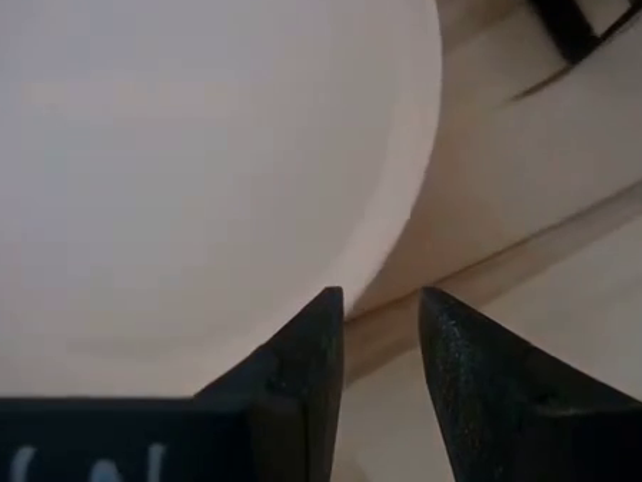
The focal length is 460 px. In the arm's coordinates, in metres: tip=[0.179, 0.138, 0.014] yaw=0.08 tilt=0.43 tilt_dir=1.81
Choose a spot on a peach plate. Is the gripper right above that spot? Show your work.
Peach plate: at (142, 153)
Spot straight below the gripper: (386, 300)
Error right in the image: about -0.073 m
Error up in the image: about 0.044 m
Image right, in the arm's axes = (cos(yaw), sin(yaw)) = (cos(0.08), sin(0.08)) = (0.997, 0.080)
Image up, in the arm's axes = (-sin(yaw), cos(yaw)) = (-0.080, 0.997)
Move = error right * image right + error up * image up = -0.073 * (0.997, 0.080) + 0.044 * (-0.080, 0.997) = (-0.076, 0.038) m
New position = tip + move = (0.179, 0.138) + (-0.076, 0.038) = (0.103, 0.176) m
Length of the move = sqrt((-0.076)^2 + 0.038^2) = 0.085 m
Lined up (within 0.02 m)? 0.085 >= 0.02, so no
